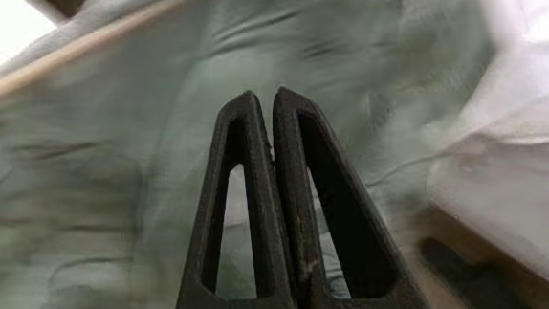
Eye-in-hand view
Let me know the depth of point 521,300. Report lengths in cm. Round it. Roughly 131 centimeters.
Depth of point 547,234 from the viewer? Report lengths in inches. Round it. The camera is 39 inches from point 547,234.
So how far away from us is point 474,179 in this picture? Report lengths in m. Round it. Depth: 1.01 meters.
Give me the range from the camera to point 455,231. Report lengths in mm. I'd say 1349 millimeters.
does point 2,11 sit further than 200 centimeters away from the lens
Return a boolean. False
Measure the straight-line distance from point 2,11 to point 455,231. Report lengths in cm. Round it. Around 100 centimeters, point to point.
